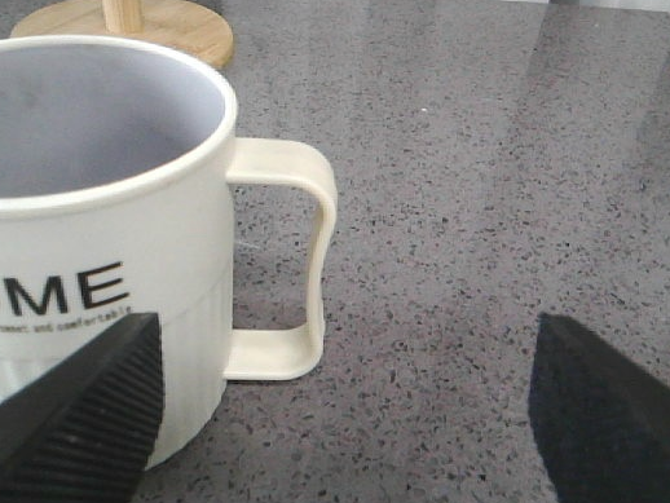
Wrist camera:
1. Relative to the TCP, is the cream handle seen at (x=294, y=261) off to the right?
No.
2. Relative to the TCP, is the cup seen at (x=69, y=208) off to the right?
No.
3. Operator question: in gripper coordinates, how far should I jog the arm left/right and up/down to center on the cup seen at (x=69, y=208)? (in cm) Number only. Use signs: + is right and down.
-5.4, -2.9
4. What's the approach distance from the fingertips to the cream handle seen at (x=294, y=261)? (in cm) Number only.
13.1
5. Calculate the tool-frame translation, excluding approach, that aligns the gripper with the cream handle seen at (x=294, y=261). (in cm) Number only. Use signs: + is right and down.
-2.4, 3.8
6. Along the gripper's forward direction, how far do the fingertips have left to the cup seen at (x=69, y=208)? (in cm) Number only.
1.3
